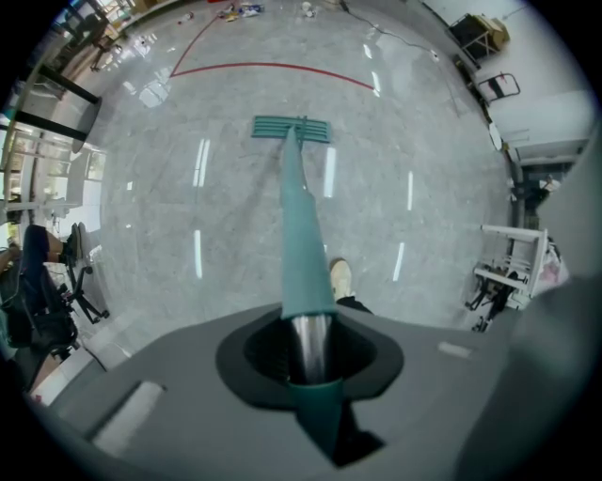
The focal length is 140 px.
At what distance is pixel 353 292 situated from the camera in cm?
65.6

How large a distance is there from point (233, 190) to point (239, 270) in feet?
1.068

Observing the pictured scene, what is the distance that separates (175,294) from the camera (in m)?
0.525

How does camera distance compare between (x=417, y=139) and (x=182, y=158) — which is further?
(x=417, y=139)

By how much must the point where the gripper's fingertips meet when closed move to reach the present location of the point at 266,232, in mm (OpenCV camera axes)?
(-145, -75, 440)

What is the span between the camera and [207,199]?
49.3 cm

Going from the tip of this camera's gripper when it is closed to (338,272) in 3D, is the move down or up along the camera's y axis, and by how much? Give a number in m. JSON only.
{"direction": "down", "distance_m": 0.099}

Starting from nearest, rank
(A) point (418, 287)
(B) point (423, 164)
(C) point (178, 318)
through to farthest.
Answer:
(C) point (178, 318) < (B) point (423, 164) < (A) point (418, 287)

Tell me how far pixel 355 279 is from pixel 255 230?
50.9 centimetres

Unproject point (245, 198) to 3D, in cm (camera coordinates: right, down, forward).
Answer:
(-21.8, -15.3, 51.6)

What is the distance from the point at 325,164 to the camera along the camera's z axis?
0.543 metres

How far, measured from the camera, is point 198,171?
46.7cm

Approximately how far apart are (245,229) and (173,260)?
37.8 cm

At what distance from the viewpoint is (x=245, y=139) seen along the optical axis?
1.562 feet

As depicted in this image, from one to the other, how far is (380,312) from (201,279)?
37.58 inches

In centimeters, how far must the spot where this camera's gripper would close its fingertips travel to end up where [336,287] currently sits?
52.1

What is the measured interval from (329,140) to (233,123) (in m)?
0.407

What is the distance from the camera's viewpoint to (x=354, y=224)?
1.972ft

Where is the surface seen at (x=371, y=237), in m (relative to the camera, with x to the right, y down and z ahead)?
(0.328, -0.004, 0.624)

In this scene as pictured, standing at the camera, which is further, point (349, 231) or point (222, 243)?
point (349, 231)

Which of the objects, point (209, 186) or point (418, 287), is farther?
point (418, 287)

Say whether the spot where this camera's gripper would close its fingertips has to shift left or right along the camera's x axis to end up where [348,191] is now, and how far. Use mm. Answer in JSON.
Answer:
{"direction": "right", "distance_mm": 195}

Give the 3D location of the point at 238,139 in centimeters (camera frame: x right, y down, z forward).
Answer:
(-25.1, -39.5, 47.1)

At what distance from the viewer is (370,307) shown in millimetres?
691

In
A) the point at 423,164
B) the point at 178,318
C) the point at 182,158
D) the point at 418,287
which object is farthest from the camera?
the point at 418,287

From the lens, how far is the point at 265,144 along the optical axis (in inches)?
19.38

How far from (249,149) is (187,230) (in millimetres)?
418
